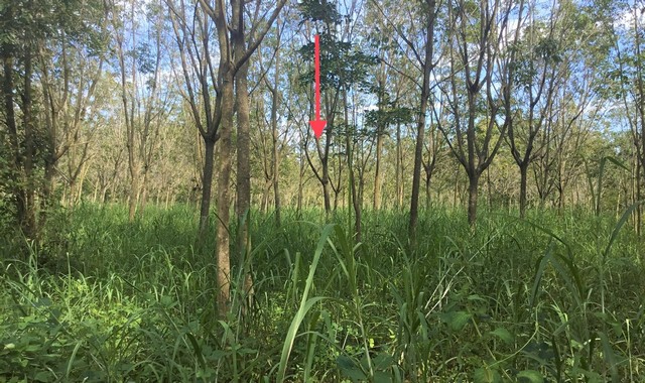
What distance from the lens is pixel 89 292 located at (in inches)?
118

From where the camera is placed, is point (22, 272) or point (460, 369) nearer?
point (460, 369)

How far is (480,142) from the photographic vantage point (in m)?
10.4

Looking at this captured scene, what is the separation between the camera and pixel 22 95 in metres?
4.38

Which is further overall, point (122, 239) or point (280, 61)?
point (280, 61)

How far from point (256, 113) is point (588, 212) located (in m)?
8.16

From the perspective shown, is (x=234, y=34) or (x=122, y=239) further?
(x=122, y=239)

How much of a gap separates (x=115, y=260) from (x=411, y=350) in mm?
3621

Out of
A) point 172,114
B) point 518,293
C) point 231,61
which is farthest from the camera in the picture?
point 172,114

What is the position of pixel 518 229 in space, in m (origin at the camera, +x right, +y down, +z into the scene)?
(2.21, 0.43, 4.15)

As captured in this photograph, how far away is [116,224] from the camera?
6.66 m

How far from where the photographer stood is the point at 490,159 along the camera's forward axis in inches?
205

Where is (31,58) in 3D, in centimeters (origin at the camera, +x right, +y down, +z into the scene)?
(-363, -166, 461)

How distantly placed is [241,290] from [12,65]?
4.69 m

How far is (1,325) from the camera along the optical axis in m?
2.12

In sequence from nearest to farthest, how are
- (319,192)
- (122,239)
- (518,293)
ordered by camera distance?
(518,293) → (122,239) → (319,192)

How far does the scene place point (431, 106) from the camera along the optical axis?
645 centimetres

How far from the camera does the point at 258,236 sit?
4312mm

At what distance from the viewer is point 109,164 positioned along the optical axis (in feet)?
72.1

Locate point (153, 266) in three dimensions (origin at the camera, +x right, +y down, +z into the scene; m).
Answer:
(-1.62, 0.72, 3.53)

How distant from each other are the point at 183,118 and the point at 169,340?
1450 cm

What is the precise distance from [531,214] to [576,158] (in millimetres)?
7390

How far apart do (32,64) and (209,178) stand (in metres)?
2.75
